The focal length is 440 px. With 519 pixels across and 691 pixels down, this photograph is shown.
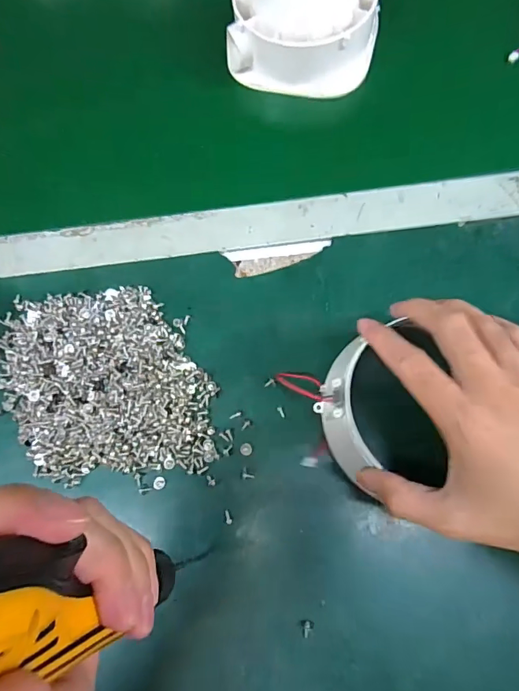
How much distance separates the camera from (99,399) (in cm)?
31.8

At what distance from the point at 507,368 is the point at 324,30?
1.081 feet

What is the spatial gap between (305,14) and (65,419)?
1.277ft

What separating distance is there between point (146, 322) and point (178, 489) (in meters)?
0.124

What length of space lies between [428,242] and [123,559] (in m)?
0.312

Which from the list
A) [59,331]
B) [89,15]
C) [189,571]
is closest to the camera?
[189,571]

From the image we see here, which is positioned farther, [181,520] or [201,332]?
[201,332]

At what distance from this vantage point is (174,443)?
1.030 feet

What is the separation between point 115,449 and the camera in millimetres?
314

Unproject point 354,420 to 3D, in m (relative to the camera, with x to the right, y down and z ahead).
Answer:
(0.055, 0.043, 0.261)

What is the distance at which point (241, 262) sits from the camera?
357mm

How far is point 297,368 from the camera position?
325 mm

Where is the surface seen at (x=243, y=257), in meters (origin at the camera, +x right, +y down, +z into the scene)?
(-0.013, -0.072, 0.358)

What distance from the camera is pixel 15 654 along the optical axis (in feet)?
0.330

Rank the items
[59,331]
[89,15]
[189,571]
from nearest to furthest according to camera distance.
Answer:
[189,571] → [59,331] → [89,15]

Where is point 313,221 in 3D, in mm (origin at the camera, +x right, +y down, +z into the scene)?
(45, -102, 363)

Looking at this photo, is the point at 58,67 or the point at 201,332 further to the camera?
the point at 58,67

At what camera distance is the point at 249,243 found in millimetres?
361

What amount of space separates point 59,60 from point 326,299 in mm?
545

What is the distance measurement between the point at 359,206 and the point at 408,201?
0.040m

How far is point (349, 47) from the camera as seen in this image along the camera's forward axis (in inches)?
14.87

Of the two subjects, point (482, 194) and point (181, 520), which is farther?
point (482, 194)

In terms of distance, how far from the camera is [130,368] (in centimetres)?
32.6
